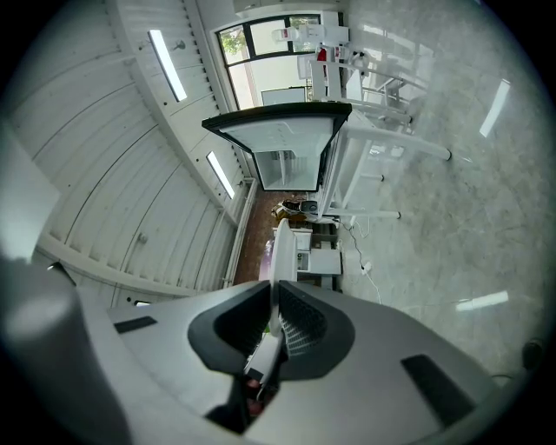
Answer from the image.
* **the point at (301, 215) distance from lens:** 310.2 cm
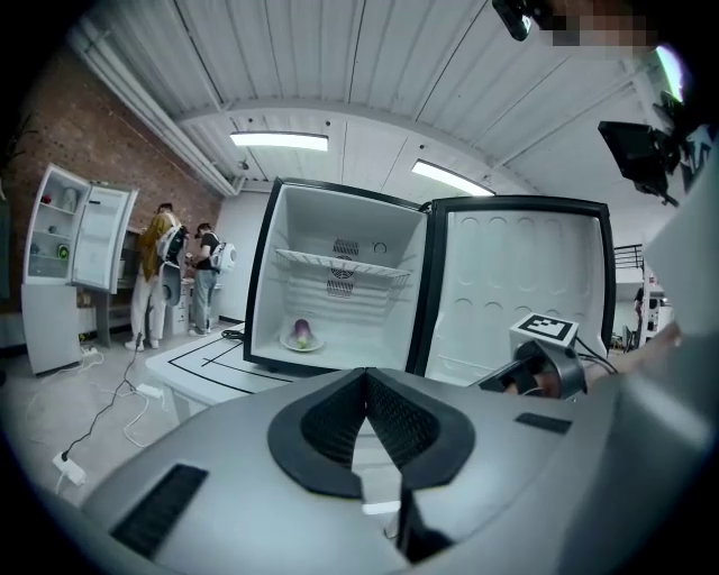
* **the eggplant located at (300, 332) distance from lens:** 45.3 cm
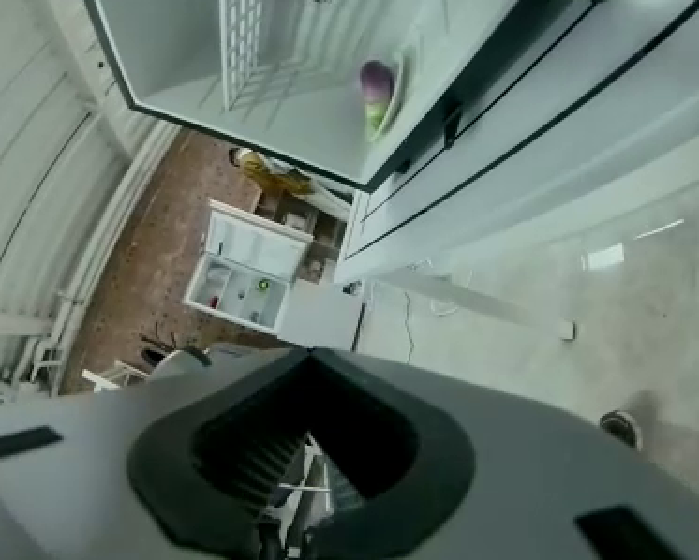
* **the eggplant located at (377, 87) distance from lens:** 34.2 cm
